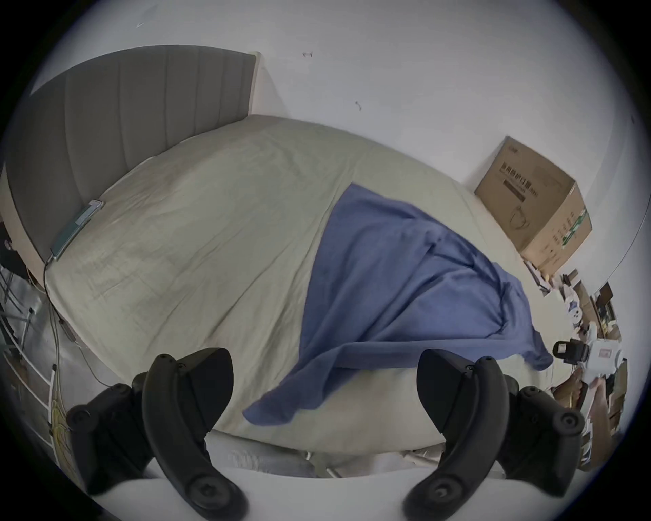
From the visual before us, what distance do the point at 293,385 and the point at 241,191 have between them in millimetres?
317

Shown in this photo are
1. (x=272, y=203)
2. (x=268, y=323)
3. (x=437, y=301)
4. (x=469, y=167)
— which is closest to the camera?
(x=268, y=323)

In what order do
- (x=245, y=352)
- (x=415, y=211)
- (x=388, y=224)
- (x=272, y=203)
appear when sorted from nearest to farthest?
(x=245, y=352) → (x=272, y=203) → (x=388, y=224) → (x=415, y=211)

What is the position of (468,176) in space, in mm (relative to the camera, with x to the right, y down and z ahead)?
(938, -560, 959)

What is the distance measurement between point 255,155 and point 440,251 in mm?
486

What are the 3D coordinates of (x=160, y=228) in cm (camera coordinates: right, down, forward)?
(-24.8, -5.0, 21.7)

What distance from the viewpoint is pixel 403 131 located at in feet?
2.839

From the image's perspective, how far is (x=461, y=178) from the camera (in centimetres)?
98.5

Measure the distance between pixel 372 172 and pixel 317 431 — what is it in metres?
0.606

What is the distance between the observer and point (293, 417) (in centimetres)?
13.2

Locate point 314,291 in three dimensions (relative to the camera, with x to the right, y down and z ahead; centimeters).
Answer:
(-1.3, 3.5, 22.6)

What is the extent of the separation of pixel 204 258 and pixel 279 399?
0.182 m

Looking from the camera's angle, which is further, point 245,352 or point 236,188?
point 236,188

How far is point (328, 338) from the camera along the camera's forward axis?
190 mm

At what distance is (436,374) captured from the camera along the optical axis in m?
0.071

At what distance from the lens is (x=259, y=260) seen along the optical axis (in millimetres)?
232

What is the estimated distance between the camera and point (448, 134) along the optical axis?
2.664 feet

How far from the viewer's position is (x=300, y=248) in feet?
0.862

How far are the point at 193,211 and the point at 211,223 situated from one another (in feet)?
0.157

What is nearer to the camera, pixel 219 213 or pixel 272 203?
pixel 219 213

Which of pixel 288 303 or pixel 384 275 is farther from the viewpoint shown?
pixel 384 275

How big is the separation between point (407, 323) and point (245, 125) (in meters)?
0.895

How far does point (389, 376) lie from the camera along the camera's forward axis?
7.05 inches
